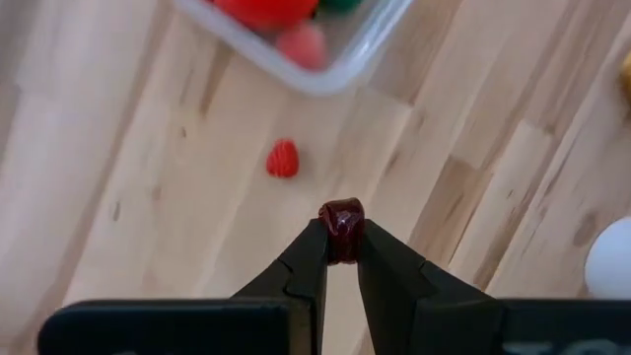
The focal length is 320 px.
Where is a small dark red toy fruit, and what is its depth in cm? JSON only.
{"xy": [341, 217], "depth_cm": 10.3}
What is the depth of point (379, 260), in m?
0.078
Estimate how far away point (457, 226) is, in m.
0.261
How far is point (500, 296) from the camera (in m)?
0.278
